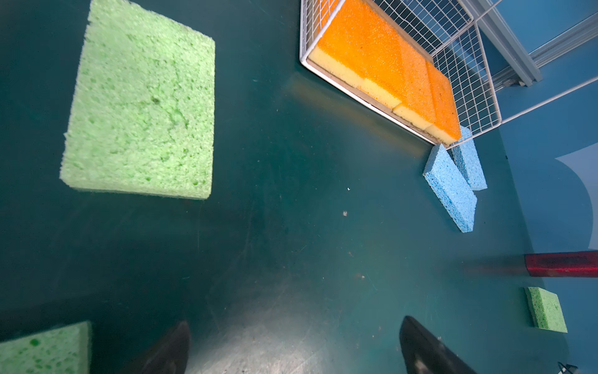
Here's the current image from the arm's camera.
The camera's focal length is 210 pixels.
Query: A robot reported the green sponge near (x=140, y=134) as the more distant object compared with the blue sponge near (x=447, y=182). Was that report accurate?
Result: no
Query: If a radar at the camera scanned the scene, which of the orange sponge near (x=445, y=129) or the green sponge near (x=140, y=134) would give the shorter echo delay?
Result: the green sponge
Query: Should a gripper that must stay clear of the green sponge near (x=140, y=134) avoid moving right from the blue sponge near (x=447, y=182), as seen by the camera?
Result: no
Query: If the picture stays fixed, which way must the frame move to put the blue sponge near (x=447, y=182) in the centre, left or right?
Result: right
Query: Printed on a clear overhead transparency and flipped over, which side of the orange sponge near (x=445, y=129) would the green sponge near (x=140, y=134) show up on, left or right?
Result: right
